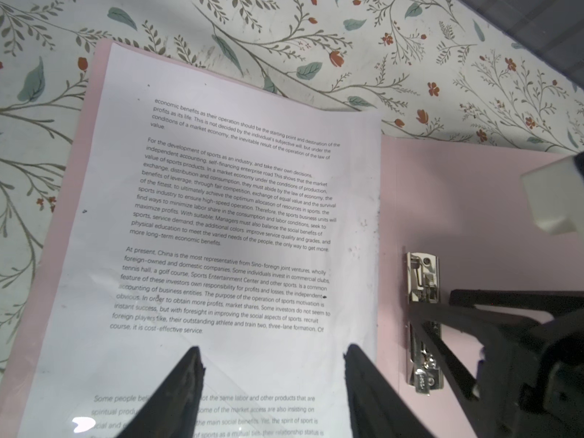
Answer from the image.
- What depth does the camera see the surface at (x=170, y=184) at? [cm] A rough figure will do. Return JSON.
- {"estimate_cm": 17}
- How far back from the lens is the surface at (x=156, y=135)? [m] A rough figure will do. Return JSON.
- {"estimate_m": 0.17}
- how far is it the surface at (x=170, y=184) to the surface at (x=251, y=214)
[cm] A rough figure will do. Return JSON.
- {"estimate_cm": 6}
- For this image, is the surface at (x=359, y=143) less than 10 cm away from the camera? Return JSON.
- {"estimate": false}
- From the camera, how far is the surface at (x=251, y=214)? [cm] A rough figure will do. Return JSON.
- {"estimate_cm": 19}
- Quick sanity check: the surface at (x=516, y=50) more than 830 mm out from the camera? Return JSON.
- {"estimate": false}
